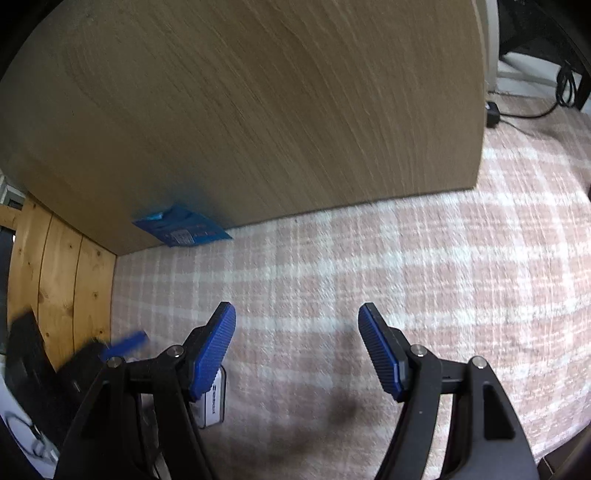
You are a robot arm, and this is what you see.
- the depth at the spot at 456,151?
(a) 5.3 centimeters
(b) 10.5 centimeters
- (b) 10.5 centimeters
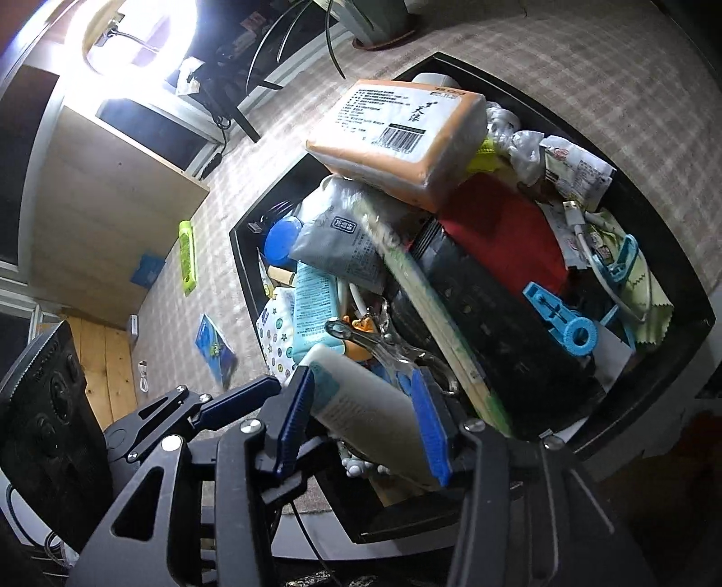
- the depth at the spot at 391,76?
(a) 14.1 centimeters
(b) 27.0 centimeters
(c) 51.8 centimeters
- (b) 27.0 centimeters
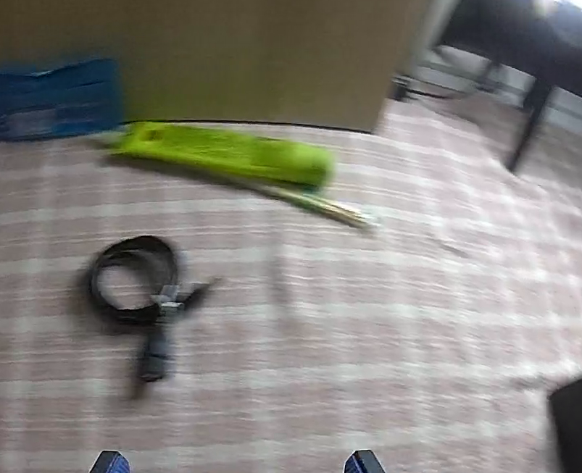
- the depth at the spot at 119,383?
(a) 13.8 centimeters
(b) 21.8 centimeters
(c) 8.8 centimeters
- (b) 21.8 centimeters
